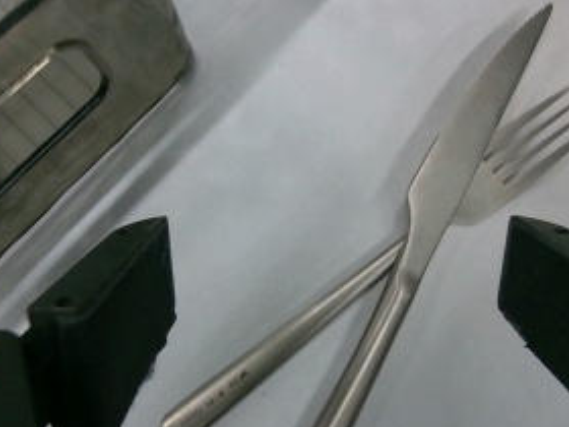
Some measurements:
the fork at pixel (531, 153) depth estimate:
171 millimeters
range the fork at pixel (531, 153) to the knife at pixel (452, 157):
38 millimeters
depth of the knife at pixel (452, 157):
160 millimeters
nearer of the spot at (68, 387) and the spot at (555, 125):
The spot at (68, 387)
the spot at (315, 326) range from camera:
163 millimeters
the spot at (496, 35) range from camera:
179 millimeters
